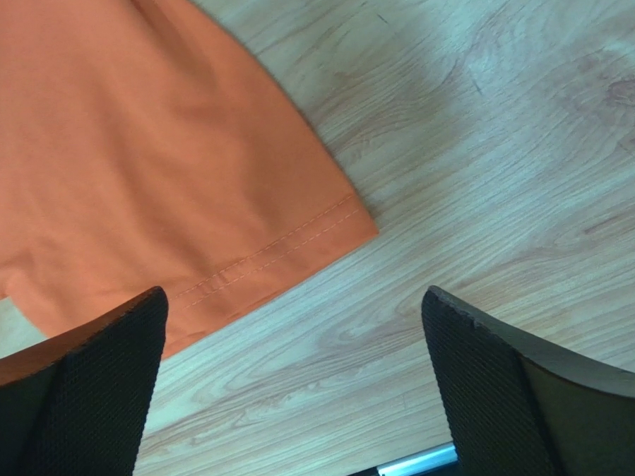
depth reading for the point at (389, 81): 16cm
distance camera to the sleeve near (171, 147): 18cm
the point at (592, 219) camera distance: 17cm
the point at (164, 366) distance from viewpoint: 22cm
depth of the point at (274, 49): 16cm
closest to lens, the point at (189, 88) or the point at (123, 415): the point at (123, 415)
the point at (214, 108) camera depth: 17cm
